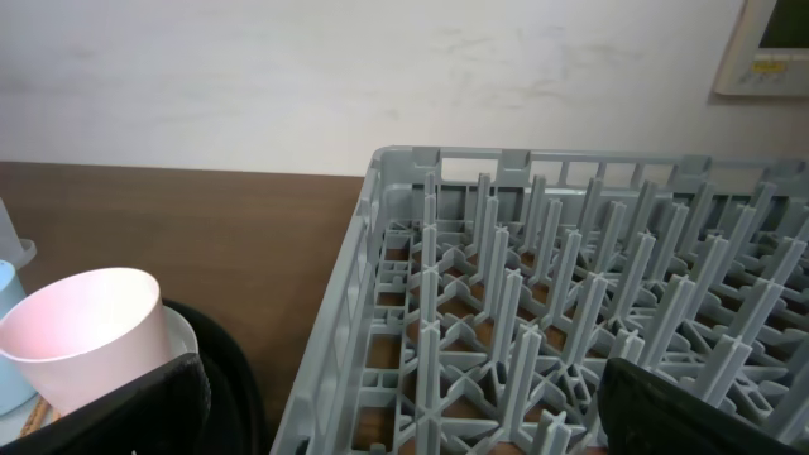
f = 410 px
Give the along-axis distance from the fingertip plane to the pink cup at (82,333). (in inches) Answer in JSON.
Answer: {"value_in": 5.3}
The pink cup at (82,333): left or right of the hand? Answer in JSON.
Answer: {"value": "left"}
